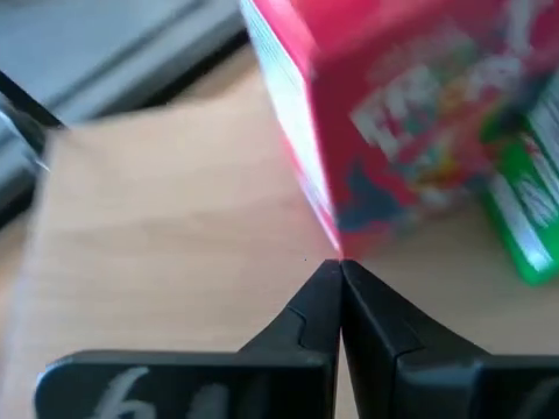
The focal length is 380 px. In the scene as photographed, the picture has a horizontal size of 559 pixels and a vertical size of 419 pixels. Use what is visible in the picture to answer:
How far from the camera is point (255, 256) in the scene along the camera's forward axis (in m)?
0.178

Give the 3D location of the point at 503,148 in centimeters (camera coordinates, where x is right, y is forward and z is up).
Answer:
(7.7, 12.4, 2.1)

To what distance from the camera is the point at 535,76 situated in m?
0.095

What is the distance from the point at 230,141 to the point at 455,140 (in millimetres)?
128

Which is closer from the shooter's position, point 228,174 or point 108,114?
point 228,174

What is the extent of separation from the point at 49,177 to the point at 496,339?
241mm

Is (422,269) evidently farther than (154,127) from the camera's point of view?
No

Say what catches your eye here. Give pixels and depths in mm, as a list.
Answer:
- red box (401, 128): 95 mm

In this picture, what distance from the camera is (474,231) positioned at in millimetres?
160

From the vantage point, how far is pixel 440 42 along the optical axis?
0.074 meters

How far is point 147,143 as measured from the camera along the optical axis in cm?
22.0

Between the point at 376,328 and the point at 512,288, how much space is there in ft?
0.372

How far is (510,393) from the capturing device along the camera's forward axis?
1.36 inches

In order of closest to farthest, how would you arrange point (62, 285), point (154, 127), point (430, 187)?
1. point (430, 187)
2. point (62, 285)
3. point (154, 127)

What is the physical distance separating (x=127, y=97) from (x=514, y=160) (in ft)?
0.843

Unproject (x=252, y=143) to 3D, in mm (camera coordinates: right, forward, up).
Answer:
(-14, 205, 35)

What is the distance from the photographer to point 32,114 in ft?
0.806

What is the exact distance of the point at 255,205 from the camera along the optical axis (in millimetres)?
189
